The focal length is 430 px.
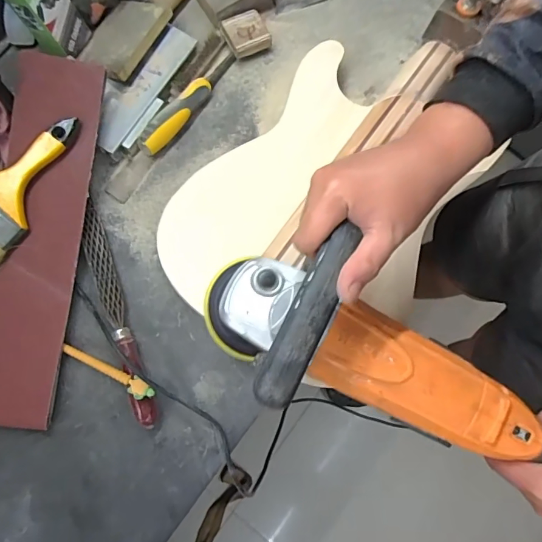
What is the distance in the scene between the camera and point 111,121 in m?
0.545

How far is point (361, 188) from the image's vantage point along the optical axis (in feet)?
1.069

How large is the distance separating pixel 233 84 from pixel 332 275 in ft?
1.294

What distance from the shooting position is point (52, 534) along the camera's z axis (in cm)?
47.1

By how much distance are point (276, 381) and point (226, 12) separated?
1.689 ft

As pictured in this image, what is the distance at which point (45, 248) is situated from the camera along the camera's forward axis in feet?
1.614

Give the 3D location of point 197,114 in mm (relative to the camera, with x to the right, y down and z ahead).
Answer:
(-103, -214, 577)

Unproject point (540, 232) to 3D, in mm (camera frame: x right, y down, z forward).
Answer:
(308, -45, 527)

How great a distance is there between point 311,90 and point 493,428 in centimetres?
42.8

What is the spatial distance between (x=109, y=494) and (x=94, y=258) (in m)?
0.282

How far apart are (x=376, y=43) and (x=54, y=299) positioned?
1.867 feet

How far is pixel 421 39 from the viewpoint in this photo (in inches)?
25.22

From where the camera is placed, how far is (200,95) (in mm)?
564

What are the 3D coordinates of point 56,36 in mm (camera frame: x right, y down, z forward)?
(-276, -301, 523)

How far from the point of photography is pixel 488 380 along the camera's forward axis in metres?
0.397

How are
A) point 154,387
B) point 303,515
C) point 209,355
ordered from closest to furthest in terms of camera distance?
point 154,387
point 209,355
point 303,515

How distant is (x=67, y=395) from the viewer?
49.7 cm

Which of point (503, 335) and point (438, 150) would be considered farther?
point (503, 335)

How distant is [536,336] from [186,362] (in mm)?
440

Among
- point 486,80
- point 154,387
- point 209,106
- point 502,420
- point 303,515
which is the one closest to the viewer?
point 486,80

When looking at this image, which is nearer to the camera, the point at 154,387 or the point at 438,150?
the point at 438,150

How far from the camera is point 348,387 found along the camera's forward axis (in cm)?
38.8

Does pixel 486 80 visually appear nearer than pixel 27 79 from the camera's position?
Yes
